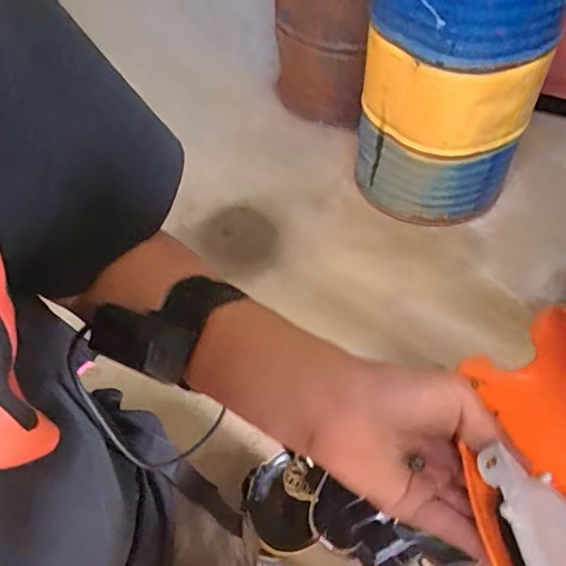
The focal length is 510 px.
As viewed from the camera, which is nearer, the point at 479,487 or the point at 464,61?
the point at 479,487

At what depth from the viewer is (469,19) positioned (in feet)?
4.43

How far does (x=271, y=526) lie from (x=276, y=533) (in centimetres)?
2.0

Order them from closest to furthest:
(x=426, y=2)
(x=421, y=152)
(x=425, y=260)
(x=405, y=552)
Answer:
(x=405, y=552)
(x=426, y=2)
(x=421, y=152)
(x=425, y=260)

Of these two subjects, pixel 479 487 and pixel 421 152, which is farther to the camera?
pixel 421 152

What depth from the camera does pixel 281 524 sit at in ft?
3.92

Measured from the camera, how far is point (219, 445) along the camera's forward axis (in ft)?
4.88

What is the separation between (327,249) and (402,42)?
76.7 centimetres

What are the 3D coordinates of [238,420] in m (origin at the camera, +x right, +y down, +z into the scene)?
(-0.126, 0.399, 1.426)

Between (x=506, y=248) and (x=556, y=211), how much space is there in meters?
0.25

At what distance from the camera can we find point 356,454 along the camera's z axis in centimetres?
26.3

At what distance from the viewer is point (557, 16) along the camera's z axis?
1370 millimetres

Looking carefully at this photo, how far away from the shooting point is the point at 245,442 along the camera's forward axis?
139.2 cm

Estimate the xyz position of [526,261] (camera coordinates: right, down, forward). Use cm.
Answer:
(84.0, -6.3, 177.4)

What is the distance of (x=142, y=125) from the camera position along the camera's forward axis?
1.171ft

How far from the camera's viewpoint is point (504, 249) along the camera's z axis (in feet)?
5.97

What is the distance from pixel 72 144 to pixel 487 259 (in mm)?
1673

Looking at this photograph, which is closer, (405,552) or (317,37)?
(405,552)

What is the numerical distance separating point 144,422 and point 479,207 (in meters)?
1.58

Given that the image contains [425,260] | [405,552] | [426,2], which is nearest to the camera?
[405,552]

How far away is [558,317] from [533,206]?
1.81 meters

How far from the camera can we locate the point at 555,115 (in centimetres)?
211.9

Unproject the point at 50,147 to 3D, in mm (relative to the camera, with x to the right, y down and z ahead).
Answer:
(-154, -86, 367)
